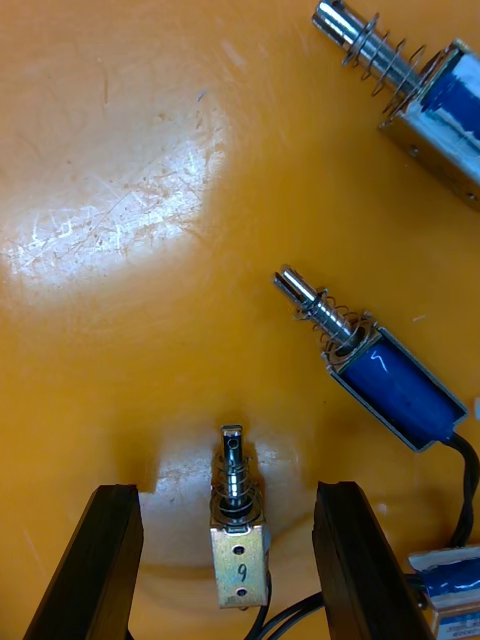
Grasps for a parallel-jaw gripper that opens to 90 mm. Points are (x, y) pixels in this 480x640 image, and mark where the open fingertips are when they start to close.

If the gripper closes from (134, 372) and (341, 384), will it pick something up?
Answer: No

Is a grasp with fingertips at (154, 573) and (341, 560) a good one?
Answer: Yes

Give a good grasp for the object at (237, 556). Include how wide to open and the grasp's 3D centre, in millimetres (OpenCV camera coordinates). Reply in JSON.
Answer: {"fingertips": [[172, 502], [309, 498]], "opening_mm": 38, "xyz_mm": [3, 52, 107]}

